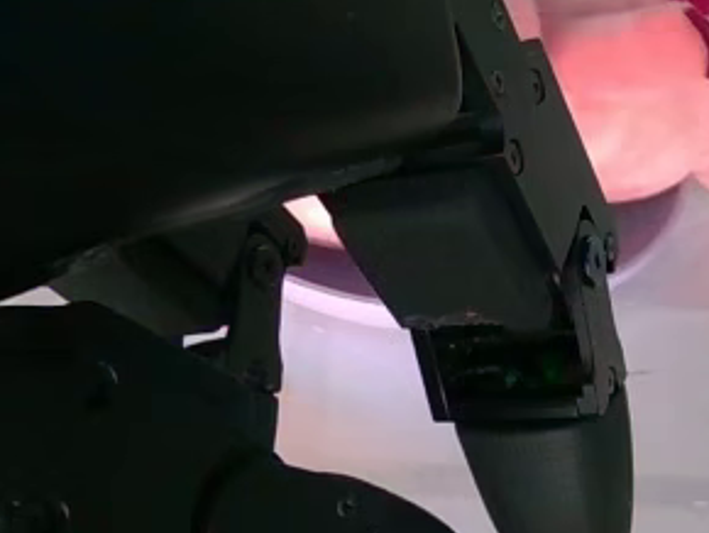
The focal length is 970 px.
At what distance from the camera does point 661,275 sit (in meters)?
0.349

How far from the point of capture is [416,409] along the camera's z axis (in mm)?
293

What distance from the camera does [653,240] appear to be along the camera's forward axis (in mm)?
335

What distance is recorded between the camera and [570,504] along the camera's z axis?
0.137m

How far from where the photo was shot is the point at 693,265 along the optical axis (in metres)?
0.355

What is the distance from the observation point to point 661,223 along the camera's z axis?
13.34 inches

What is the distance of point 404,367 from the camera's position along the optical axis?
0.304 metres

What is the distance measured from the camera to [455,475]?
0.275m

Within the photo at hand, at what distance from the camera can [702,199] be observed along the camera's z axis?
0.388 meters
